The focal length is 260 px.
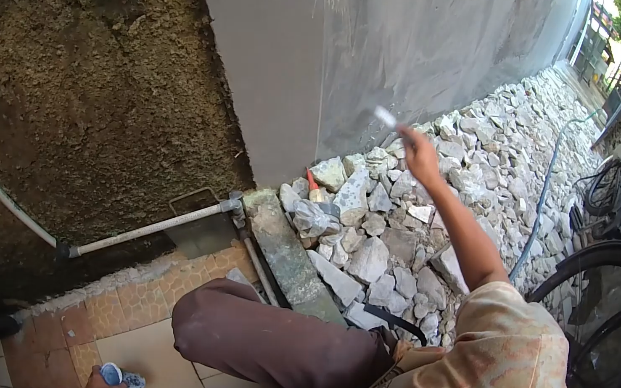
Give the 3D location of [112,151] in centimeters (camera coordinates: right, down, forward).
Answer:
(-37.5, -7.9, 38.1)

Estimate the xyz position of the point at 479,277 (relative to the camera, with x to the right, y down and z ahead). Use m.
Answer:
(0.315, 0.153, 0.382)

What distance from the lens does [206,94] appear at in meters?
0.415

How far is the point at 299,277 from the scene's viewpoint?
2.184 feet

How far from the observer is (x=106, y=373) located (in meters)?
0.415

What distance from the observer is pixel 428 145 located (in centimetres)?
53.8

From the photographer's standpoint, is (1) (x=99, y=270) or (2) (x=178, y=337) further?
(1) (x=99, y=270)

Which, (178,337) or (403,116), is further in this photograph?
(403,116)

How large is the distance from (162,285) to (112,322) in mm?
285

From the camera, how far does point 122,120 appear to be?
1.138ft

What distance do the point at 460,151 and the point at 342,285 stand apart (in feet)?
2.439

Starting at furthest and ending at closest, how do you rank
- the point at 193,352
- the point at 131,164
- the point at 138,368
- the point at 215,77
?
the point at 138,368
the point at 131,164
the point at 215,77
the point at 193,352

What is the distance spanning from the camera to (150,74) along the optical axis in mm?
315

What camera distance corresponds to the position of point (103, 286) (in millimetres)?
723

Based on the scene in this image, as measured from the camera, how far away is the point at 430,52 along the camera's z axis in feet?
1.987

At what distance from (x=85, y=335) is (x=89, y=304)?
0.142 meters

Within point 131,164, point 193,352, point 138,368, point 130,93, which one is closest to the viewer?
point 193,352

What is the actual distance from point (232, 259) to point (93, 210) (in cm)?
50.9

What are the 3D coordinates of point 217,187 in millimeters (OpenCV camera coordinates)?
(-245, -16, 656)

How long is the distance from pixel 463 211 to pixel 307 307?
443 millimetres

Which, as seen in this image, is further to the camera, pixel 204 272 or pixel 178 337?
pixel 204 272

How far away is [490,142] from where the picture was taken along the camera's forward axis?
1004mm

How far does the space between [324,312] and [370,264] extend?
18.5 cm
